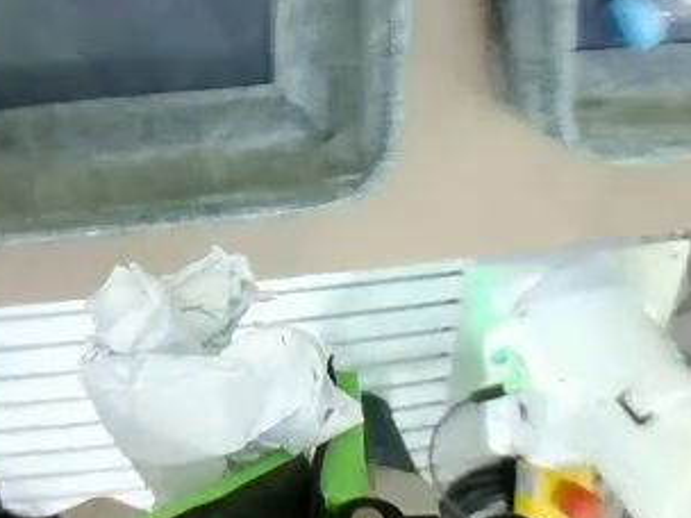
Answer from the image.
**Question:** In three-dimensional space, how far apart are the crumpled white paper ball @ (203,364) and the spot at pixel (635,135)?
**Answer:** 34.8cm.

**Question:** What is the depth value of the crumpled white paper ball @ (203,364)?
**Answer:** 12.6cm.

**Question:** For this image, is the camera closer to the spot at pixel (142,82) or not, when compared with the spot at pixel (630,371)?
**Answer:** Yes.

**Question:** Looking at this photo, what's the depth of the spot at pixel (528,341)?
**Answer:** 71.2cm.

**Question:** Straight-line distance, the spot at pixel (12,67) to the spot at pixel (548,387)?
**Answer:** 50.4cm.

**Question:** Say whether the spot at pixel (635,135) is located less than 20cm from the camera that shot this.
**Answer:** No.

